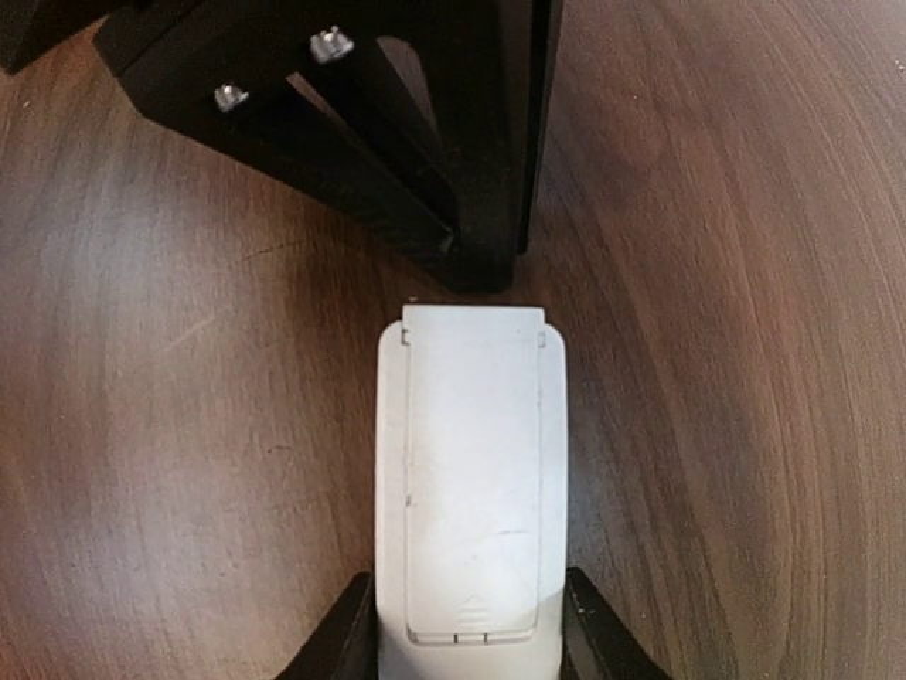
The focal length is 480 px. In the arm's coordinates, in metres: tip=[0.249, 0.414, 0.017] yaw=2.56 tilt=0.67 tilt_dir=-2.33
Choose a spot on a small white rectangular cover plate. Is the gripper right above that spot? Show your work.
Small white rectangular cover plate: at (470, 492)
Spot straight below the gripper: (467, 594)
Gap right in the picture ≈ -0.001 m
Gap up in the picture ≈ 0.023 m
Picture right, in the arm's axes = (cos(yaw), sin(yaw)) = (cos(2.56), sin(2.56)) = (-0.836, 0.549)
Picture up, in the arm's axes = (-sin(yaw), cos(yaw)) = (-0.549, -0.836)
Move = gap right × picture right + gap up × picture up = -0.001 × (-0.836, 0.549) + 0.023 × (-0.549, -0.836) = (-0.012, -0.020) m
New position = tip + move = (0.249, 0.414) + (-0.012, -0.020) = (0.237, 0.394) m
Length of the move = √((-0.012)² + (-0.020)²) = 0.023 m
Lined up (within 0.02 m)? 0.023 ≥ 0.02, so no
